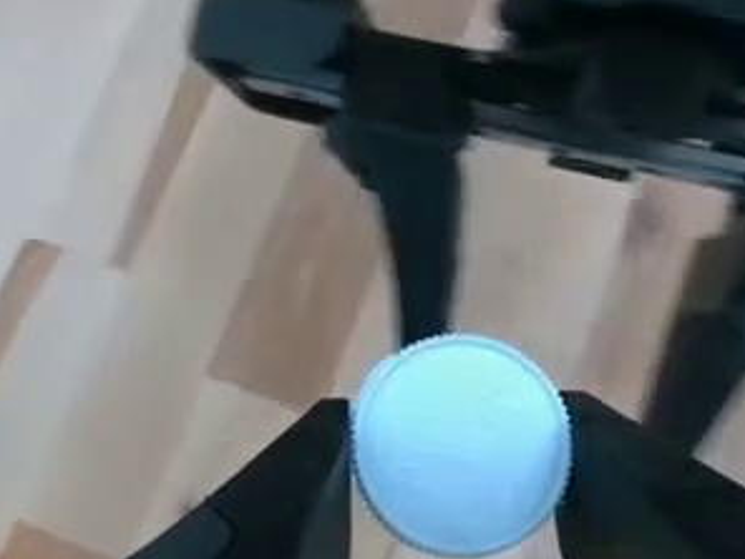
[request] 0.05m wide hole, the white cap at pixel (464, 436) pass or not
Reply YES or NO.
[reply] YES
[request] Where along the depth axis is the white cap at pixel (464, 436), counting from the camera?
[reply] About 89mm from the camera.
